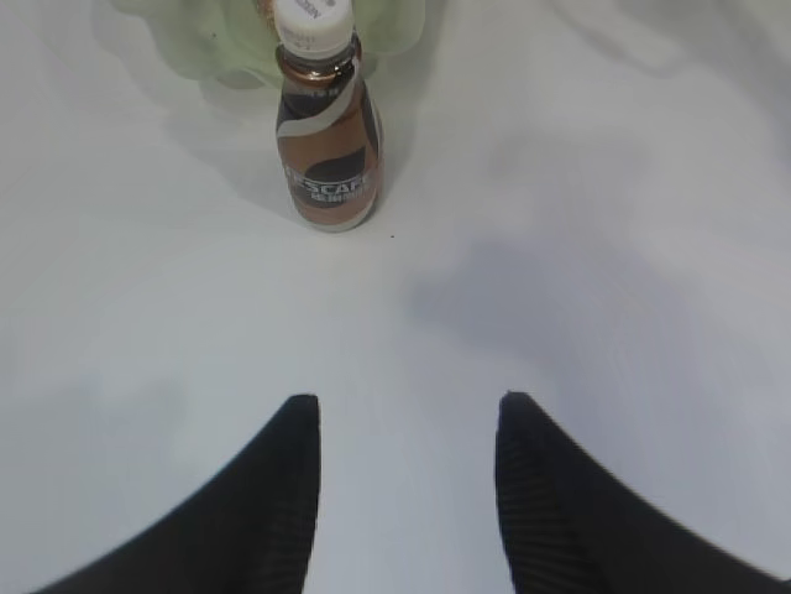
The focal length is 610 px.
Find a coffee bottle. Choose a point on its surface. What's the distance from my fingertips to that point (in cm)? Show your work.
Where the fingertips would meet: at (408, 438), depth ~ 12.0 cm
Coffee bottle: at (328, 118), depth ~ 28.4 cm
Ahead = object depth - fingertip depth = 28.4 - 12.0 = 16.4 cm
Right of the fingertips ~ -3.4 cm
Down from the fingertips ~ -10.6 cm
Total distance = sqrt(ahead**2 + right**2 + down**2) = sqrt(16.4**2 + (-3.4)**2 + (-10.6)**2) = 19.8 cm
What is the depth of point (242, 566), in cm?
6.6
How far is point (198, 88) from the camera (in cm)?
42.0
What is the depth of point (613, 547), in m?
0.069
